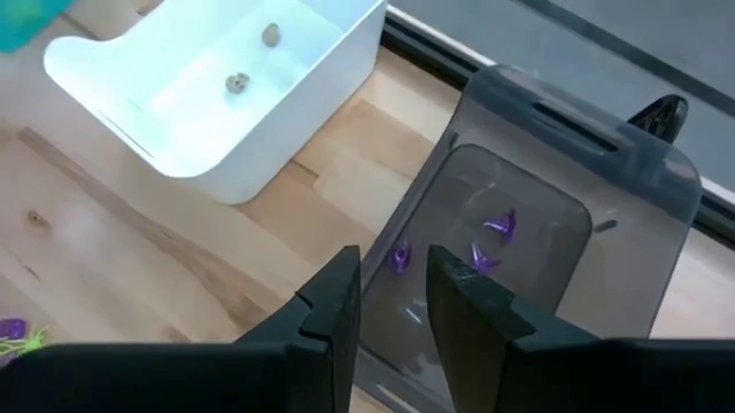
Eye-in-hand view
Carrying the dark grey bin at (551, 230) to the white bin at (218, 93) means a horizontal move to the left in the frame.
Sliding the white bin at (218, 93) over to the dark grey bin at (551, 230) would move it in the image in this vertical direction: down.
